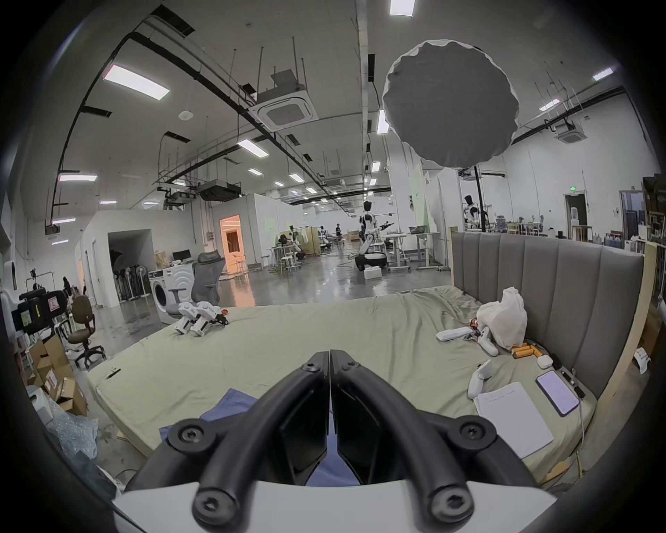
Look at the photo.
Q1. Which one is closer to the lens, pixel (387, 273) or pixel (450, 219), in this image?
A1. pixel (450, 219)

Q2. From pixel (432, 157), how far is pixel (390, 301) in millimetres?
A2. ~960 millimeters

Q3. Distance from camera to pixel (432, 157): does it exceed 2000 millimeters? Return a boolean.
A3. false

Q4. Depth estimate for pixel (462, 244), please. Use millimetres.
A4. ~951 millimeters

Q5. How far does pixel (462, 244) sit from pixel (257, 319) in millimetres?
A5. ~1252 millimeters

